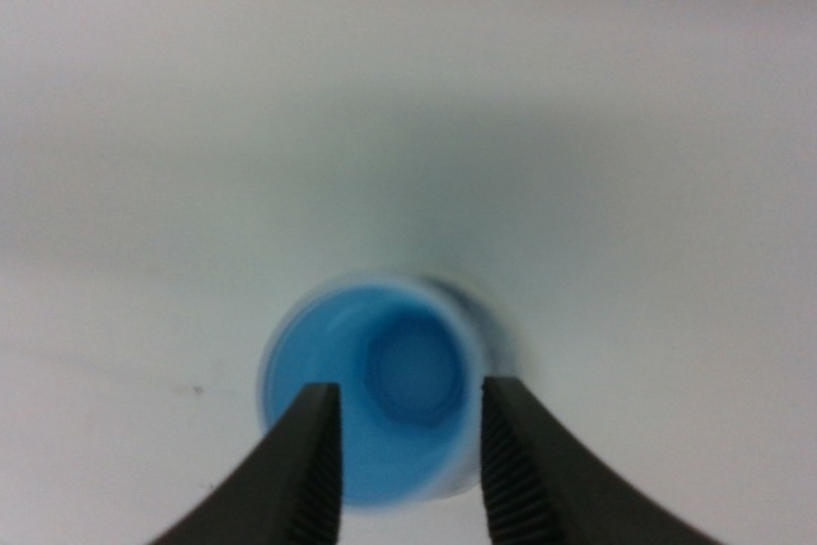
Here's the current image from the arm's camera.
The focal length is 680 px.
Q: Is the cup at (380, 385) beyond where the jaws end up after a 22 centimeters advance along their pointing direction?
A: no
